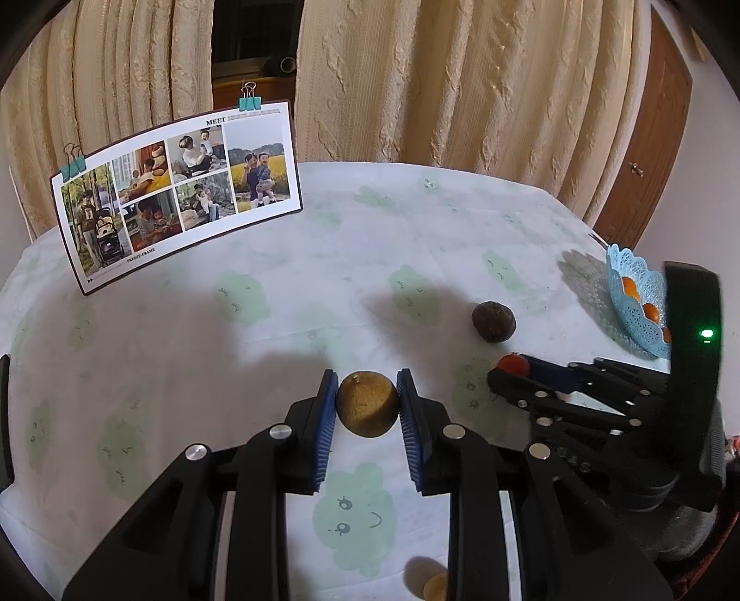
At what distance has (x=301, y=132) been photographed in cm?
52.7

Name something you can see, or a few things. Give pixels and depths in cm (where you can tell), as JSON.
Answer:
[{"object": "light blue lattice basket", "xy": [635, 303]}, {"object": "photo collage board", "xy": [176, 185], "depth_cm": 23.2}, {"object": "tomato", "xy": [514, 363], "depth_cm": 18.1}, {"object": "small yellow fruit", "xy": [435, 588]}, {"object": "round yellow-brown fruit", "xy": [366, 403], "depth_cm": 10.6}]

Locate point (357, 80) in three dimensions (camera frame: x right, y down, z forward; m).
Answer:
(-0.021, -0.483, 0.472)

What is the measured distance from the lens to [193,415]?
0.152 meters

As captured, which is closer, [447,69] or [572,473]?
[572,473]

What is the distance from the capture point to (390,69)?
42.4cm

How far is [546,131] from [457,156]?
332mm

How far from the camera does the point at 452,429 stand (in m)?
0.077

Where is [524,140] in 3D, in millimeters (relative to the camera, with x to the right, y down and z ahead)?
(496, -516, 685)

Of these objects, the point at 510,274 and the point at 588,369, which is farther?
the point at 510,274

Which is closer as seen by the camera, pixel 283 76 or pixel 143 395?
pixel 143 395

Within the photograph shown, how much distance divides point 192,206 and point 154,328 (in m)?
0.141

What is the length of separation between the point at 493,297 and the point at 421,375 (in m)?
0.125

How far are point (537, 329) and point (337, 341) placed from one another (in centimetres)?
19.0

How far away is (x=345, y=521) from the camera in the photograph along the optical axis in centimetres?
12.3

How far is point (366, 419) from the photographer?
0.105 m

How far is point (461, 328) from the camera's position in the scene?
0.765 feet

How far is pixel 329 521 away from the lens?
0.122 metres
